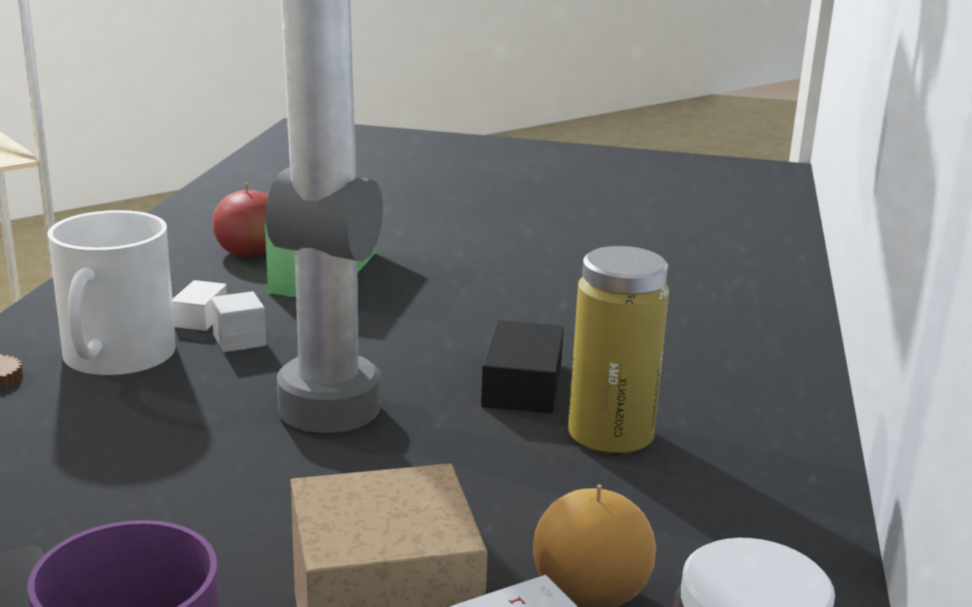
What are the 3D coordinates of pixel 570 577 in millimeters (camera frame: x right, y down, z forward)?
(47, 153, 666)

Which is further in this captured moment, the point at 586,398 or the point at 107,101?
the point at 107,101

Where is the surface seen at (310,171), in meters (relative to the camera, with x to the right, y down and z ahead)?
(-0.118, -0.089, 0.806)

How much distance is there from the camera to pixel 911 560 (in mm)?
664

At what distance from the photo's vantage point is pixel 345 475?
26.55 inches

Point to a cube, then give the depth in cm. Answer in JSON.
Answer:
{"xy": [238, 322], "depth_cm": 98.8}

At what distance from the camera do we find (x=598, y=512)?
0.674 metres

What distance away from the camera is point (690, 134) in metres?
4.441

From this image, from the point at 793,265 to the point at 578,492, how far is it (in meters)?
0.611

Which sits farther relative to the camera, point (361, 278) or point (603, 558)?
point (361, 278)

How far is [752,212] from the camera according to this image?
1377mm

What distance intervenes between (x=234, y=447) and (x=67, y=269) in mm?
204

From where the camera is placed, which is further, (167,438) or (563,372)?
(563,372)

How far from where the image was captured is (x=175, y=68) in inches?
137.97

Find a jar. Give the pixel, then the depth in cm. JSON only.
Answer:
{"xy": [618, 349], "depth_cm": 82.1}

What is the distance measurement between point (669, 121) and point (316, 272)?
3920mm

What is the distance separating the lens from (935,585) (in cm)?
59.9

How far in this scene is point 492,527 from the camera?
771mm

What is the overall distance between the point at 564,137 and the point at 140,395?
11.589ft
